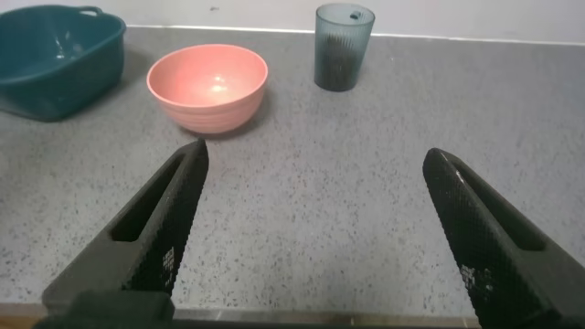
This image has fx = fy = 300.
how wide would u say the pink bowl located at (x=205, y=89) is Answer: ~136 millimetres
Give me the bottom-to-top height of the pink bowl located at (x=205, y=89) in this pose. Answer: ~71 millimetres
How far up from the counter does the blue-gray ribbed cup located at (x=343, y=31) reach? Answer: ~106 millimetres
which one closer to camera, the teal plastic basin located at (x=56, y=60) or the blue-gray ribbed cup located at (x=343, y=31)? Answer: the blue-gray ribbed cup
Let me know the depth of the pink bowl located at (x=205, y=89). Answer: ~434 millimetres
